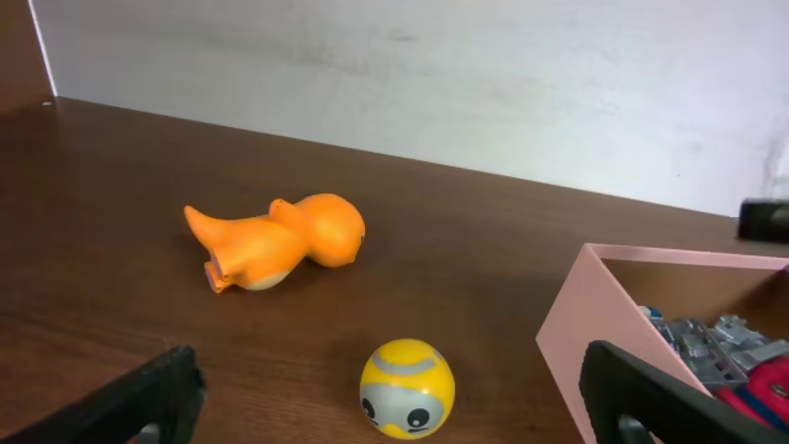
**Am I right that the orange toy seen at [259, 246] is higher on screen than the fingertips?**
yes

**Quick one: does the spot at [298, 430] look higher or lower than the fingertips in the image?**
lower

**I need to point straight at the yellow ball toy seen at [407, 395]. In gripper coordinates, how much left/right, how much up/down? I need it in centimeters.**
1 centimeter right; 11 centimeters down

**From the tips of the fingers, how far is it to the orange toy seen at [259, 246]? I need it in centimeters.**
24 centimeters

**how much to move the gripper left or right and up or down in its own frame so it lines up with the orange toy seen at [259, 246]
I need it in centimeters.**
10 centimeters left / 8 centimeters down

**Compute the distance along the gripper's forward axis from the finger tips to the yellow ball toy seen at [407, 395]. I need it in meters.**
0.09 meters

